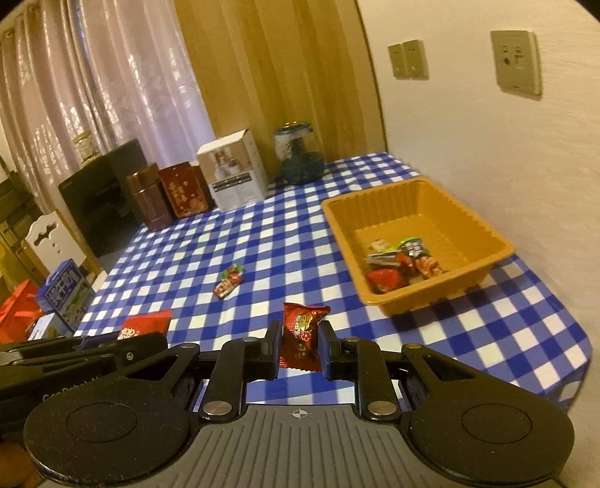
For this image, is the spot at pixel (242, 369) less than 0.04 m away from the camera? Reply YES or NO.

NO

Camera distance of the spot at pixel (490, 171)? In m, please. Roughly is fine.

0.37 m

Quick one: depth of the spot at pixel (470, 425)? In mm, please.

46 mm

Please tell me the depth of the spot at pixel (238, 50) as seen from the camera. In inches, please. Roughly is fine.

24 in

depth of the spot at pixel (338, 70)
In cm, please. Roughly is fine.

68 cm

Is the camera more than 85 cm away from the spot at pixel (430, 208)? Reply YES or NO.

NO

